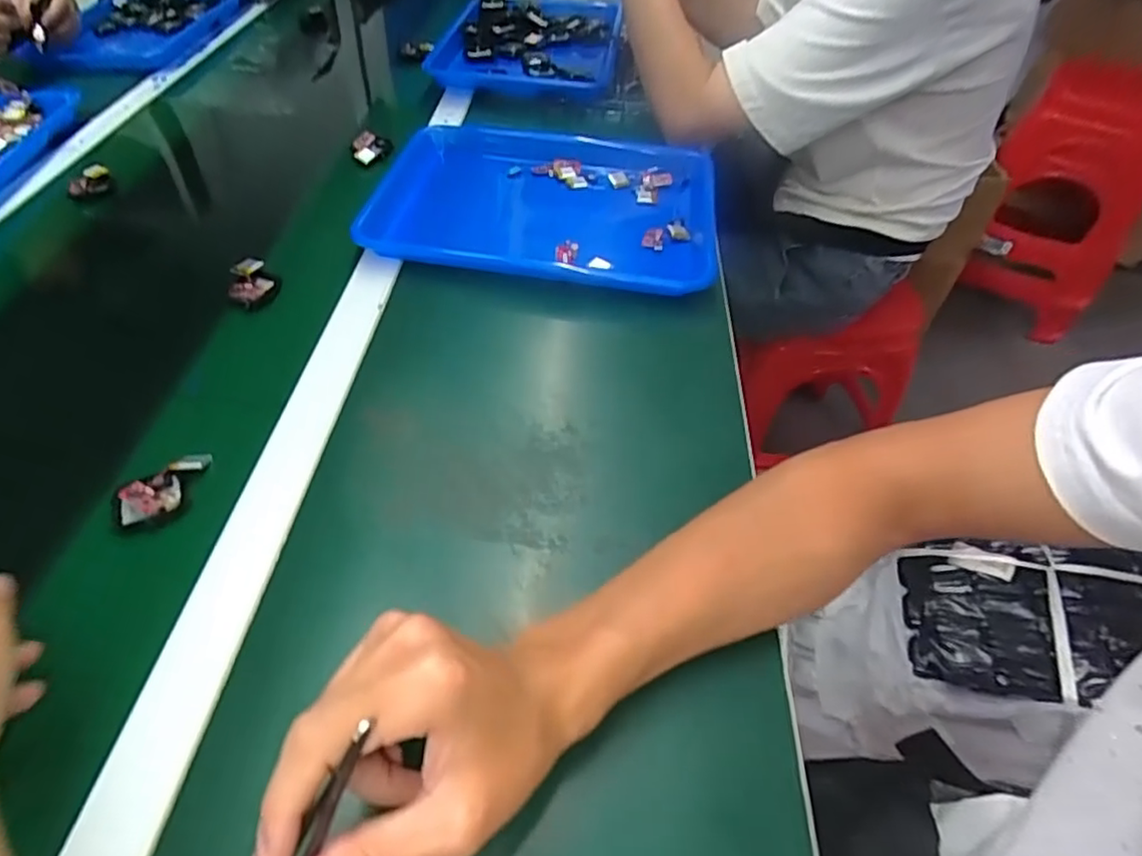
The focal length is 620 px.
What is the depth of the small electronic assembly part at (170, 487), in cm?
41.3
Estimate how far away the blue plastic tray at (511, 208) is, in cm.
63.9
